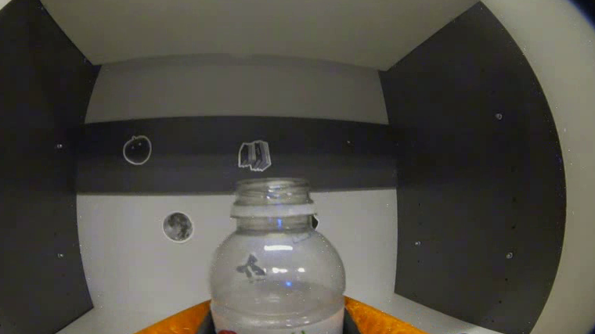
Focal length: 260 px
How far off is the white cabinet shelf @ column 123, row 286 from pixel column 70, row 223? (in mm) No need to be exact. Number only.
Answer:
121
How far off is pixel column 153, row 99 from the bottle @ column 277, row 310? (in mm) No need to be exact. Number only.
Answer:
333
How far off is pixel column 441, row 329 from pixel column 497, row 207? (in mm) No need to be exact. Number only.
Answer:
176
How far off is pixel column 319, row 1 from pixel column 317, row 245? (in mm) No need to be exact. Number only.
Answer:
298
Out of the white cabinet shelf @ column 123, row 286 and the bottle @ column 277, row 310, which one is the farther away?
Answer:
white cabinet shelf
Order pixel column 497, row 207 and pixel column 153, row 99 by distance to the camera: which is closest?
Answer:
pixel column 497, row 207
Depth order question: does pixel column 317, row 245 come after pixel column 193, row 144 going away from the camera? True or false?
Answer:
False
